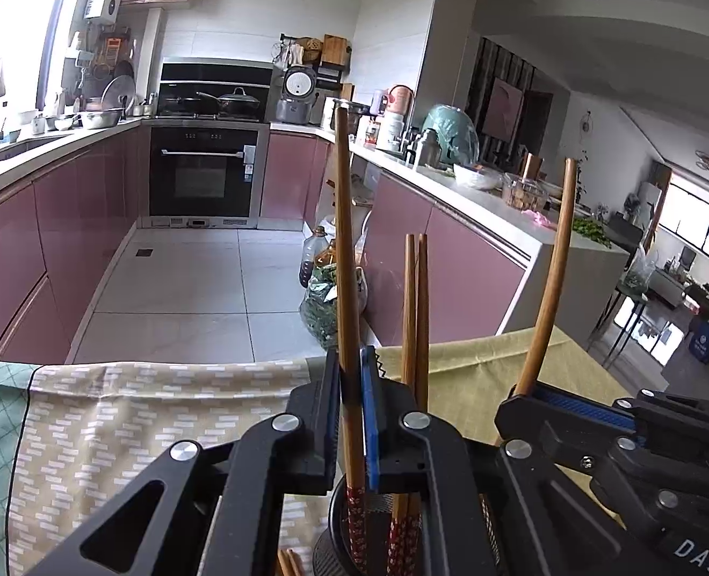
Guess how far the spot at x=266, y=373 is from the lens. 0.278 m
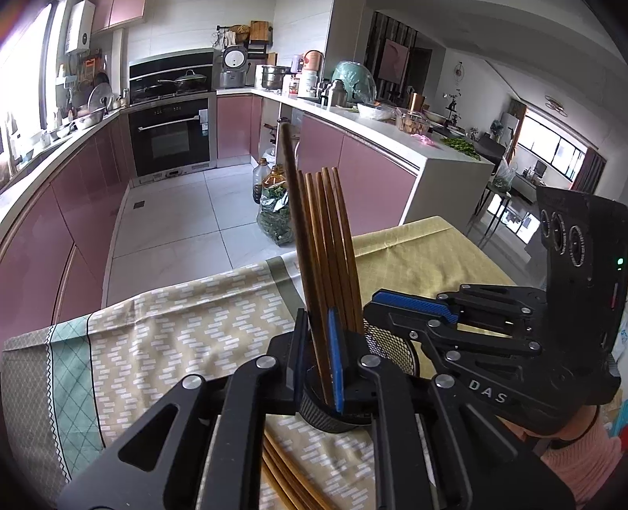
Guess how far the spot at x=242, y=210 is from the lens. 1.676 m
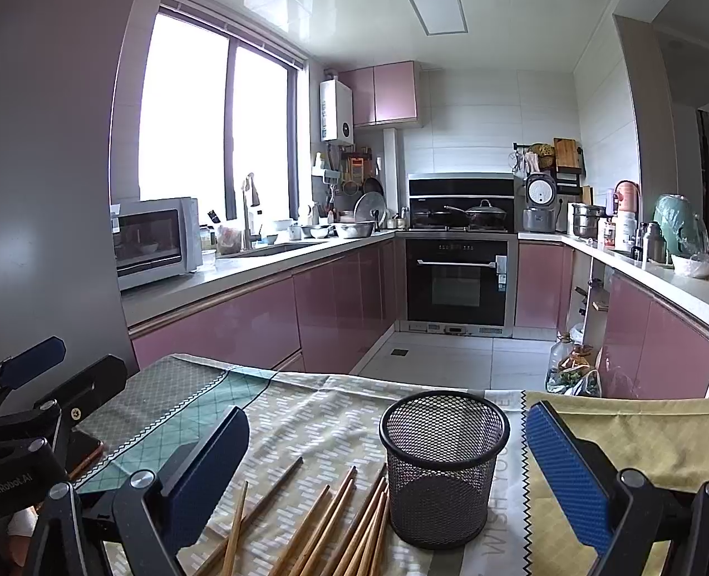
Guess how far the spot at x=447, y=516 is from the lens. 0.186 m
